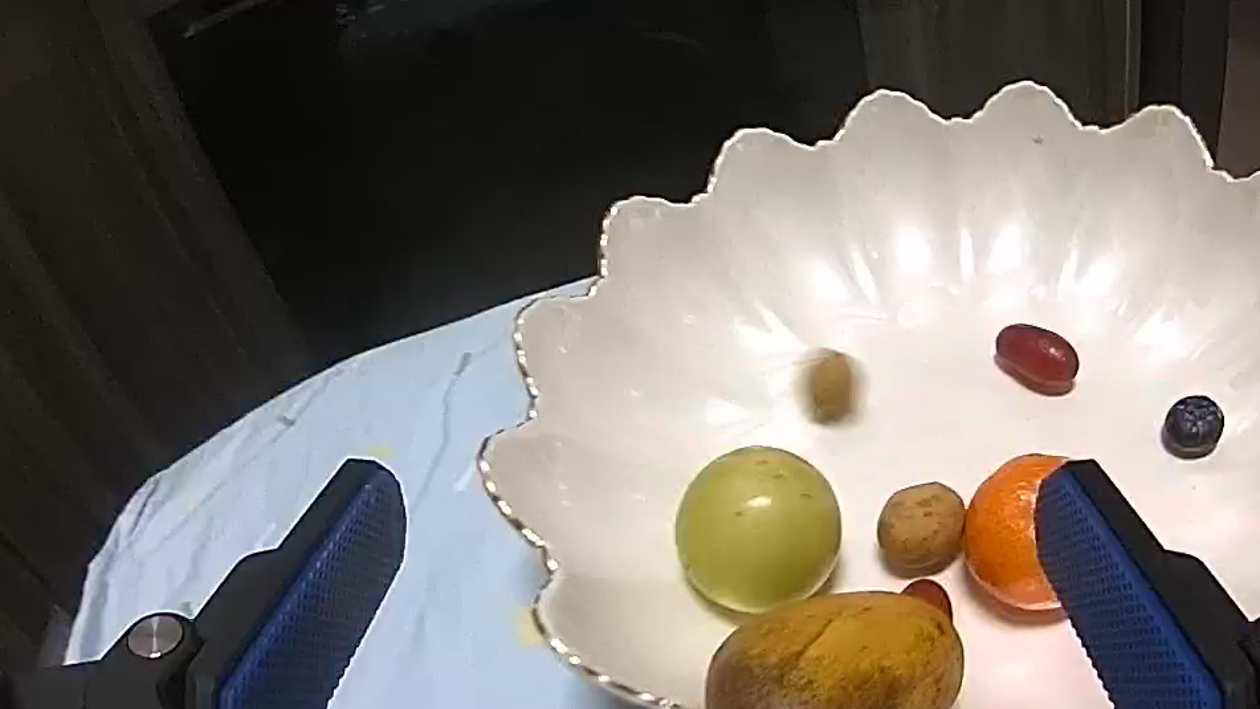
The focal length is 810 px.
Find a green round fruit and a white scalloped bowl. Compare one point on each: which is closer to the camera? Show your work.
Green round fruit: at (759, 530), depth: about 20.7 cm
White scalloped bowl: at (995, 163), depth: about 32.8 cm
Depths: 20.7 < 32.8
Closer to the camera: green round fruit
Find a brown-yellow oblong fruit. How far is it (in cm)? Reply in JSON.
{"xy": [832, 680], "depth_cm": 14.1}
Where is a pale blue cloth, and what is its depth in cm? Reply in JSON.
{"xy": [465, 667], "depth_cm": 23.1}
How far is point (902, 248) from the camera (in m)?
0.334
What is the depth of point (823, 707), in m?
0.136
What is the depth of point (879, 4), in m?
0.703
